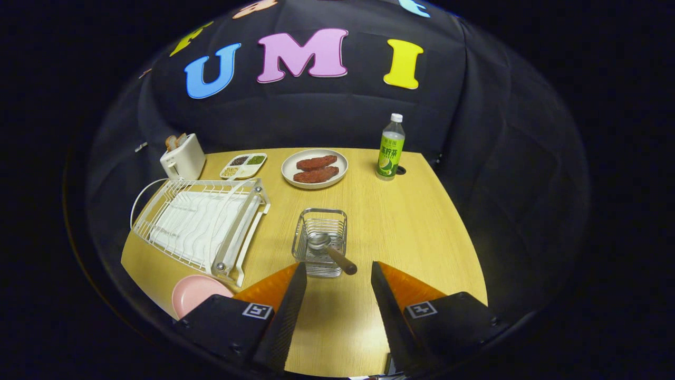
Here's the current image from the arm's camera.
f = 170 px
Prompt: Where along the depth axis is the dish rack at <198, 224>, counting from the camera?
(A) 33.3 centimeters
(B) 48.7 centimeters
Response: (A)

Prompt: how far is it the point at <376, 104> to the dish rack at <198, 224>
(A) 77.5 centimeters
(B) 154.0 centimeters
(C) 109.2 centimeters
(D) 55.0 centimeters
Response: (A)

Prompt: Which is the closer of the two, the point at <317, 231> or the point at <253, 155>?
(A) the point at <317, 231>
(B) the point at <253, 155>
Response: (A)

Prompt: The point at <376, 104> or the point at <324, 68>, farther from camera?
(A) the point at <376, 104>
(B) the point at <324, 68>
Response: (A)

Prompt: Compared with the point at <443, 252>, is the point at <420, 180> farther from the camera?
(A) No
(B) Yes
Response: (B)

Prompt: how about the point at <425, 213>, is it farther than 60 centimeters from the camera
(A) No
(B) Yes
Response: (A)

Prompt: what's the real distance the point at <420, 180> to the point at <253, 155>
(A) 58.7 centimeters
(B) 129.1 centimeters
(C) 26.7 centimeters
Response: (A)

